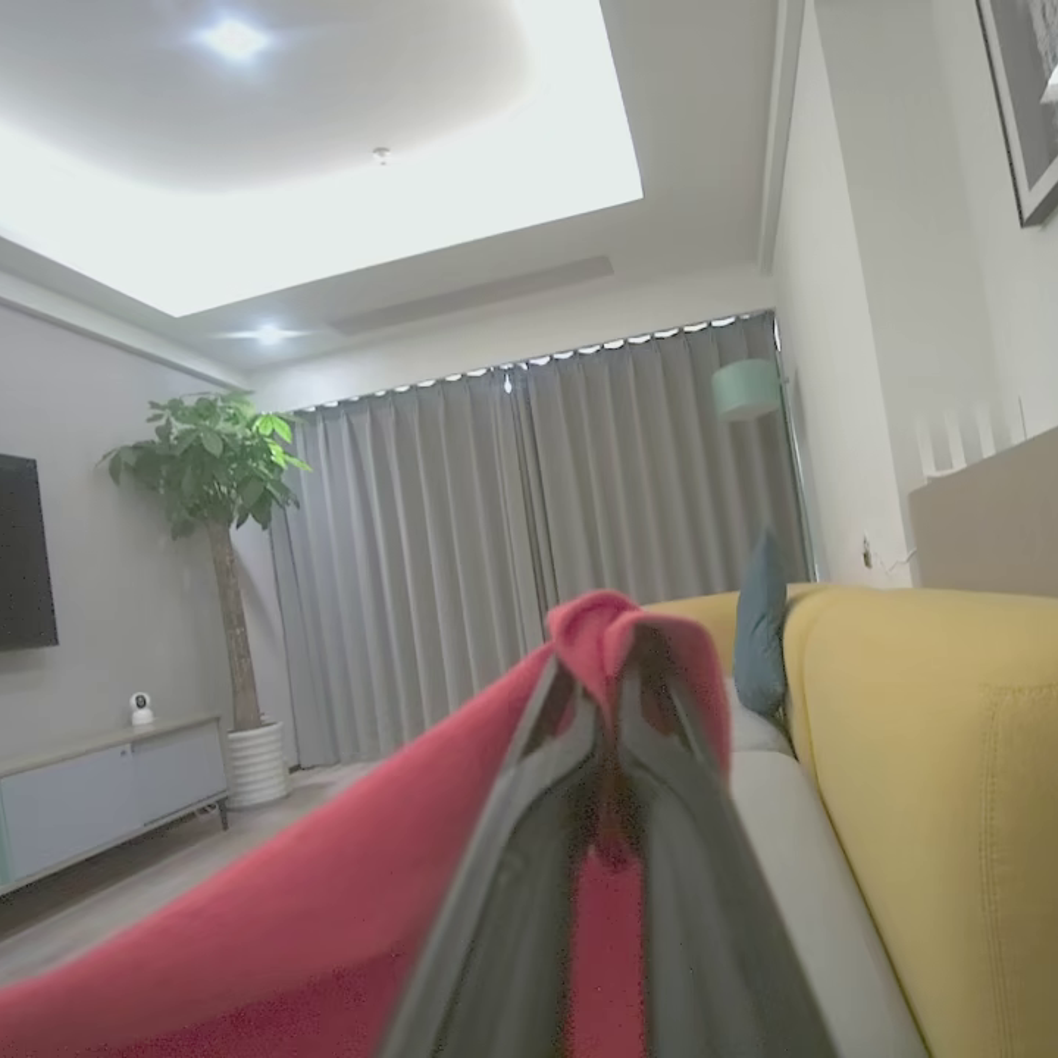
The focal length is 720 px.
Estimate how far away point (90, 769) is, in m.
2.414
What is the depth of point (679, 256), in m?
3.610
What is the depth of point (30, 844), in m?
2.162
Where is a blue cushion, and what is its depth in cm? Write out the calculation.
Position in the image: (761, 589)
Endpoints: (759, 542), (759, 713)
Span in the image = 713 - 542 = 171 px
True span: about 45.9 cm
Depth = focal length * true span / span in the image = 720 * 45.9 / 171 = 193.3 cm
